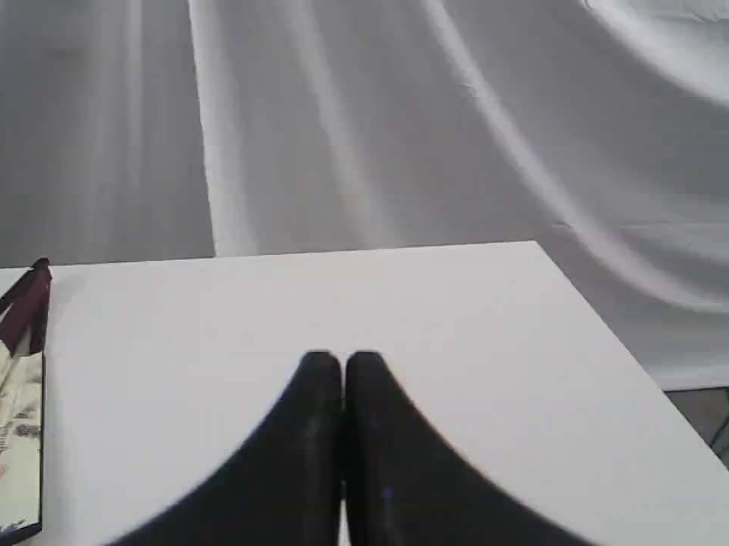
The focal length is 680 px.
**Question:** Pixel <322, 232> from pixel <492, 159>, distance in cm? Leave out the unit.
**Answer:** 24.9

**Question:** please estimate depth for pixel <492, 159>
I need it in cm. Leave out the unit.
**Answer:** 91.8

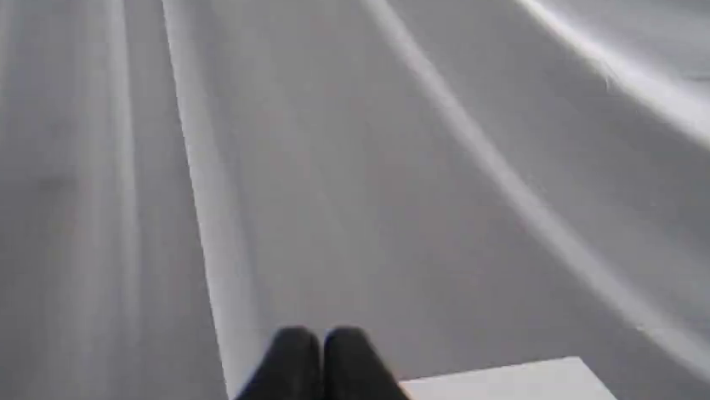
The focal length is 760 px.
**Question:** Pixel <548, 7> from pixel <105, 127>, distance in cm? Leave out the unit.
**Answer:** 53.7

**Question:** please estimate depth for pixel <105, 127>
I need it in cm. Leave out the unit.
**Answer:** 84.4

